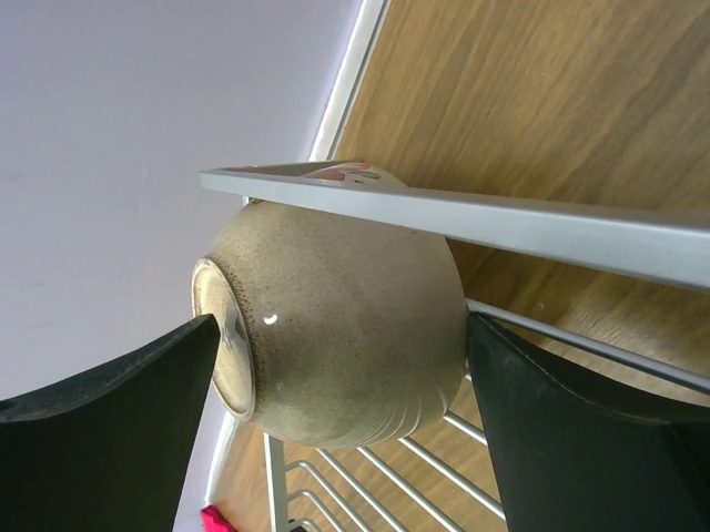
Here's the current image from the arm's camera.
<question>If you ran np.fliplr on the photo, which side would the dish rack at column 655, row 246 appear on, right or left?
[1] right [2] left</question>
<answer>2</answer>
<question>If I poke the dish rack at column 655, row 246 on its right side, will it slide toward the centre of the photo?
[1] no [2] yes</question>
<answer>2</answer>
